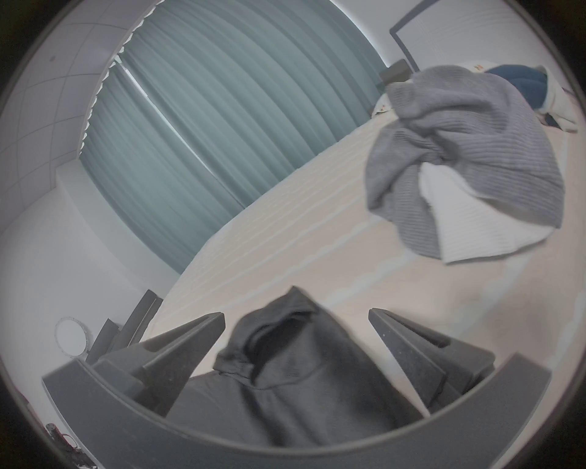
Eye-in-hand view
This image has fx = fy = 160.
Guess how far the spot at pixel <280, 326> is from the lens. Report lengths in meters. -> I'd estimate 0.147 m.
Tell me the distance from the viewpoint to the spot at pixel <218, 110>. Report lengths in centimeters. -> 99.8 cm, roughly.
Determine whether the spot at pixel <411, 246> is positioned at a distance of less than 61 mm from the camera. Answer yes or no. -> No.
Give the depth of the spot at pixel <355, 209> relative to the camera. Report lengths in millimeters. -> About 237 mm from the camera.
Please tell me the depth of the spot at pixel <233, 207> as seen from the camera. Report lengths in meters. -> Roughly 1.474 m from the viewpoint.
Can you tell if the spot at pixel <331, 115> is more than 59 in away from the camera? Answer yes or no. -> No.
